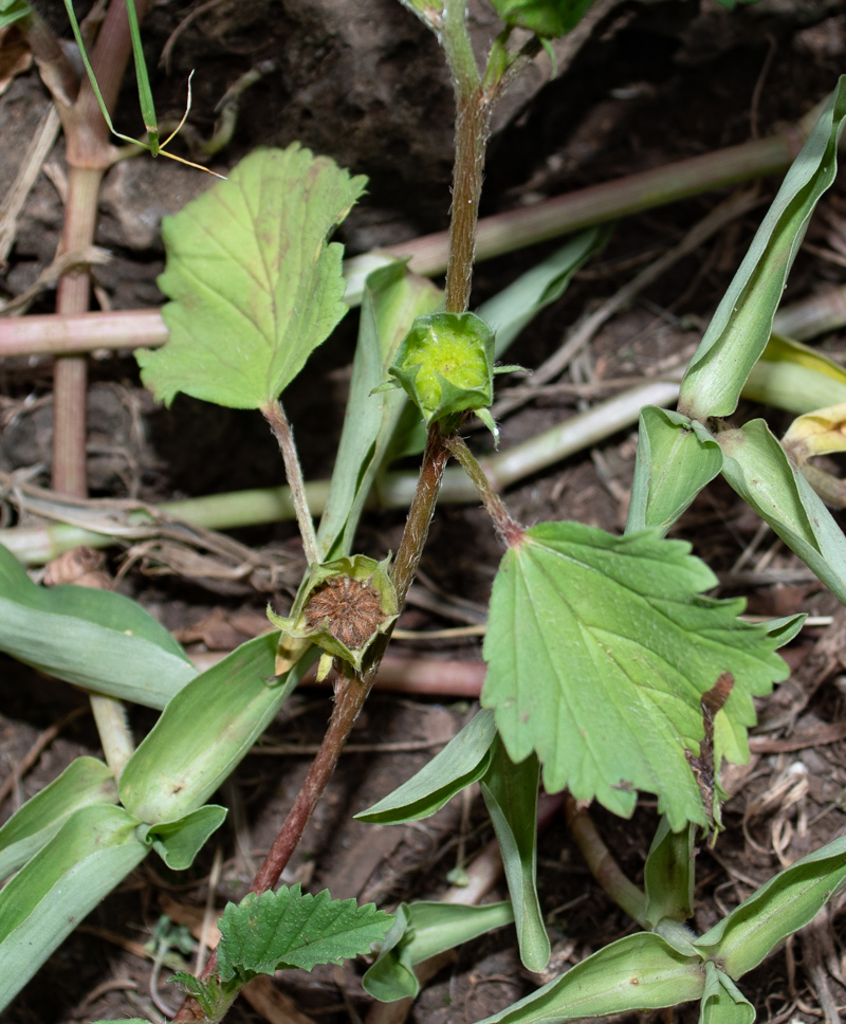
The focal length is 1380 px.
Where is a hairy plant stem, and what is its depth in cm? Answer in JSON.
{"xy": [293, 476], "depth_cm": 13.0}
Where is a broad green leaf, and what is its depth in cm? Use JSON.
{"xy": [618, 664], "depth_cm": 11.0}
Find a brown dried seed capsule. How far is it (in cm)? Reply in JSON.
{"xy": [346, 610], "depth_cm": 12.0}
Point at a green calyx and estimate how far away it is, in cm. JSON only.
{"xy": [343, 607], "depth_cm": 12.0}
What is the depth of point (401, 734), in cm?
15.5
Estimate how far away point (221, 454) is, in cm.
16.9
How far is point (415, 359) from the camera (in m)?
0.111
